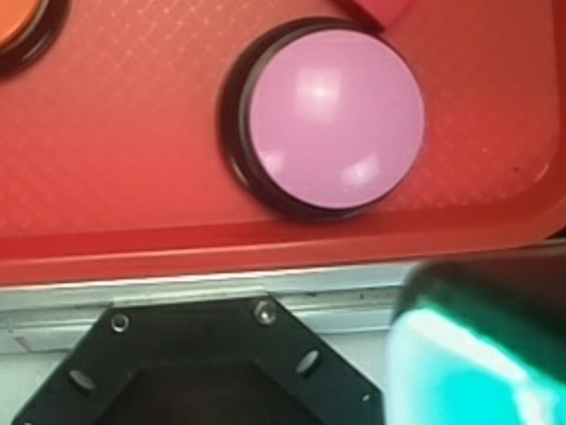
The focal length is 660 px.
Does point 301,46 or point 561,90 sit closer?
point 301,46

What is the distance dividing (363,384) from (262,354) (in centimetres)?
4.3

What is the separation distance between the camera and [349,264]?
29.0 centimetres

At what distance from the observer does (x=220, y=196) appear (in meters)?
0.284

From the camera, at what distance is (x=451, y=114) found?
30.5cm

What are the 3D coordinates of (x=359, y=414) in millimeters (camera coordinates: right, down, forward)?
(30, 79, 277)

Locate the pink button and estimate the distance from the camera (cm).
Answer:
(333, 116), 26.0 cm

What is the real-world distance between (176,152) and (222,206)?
0.030m

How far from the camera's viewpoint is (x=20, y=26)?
23.3 centimetres

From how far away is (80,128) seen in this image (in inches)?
10.53

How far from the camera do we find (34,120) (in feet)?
0.862

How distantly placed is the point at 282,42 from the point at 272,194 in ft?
0.199

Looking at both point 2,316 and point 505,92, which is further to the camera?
point 505,92

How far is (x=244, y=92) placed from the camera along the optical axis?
0.260 meters

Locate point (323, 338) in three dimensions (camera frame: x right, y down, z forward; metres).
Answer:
(0.017, 0.053, 0.291)

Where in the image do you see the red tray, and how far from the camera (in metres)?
[140,192], 0.276 metres

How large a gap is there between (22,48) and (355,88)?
13.2 centimetres

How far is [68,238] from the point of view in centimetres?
27.0
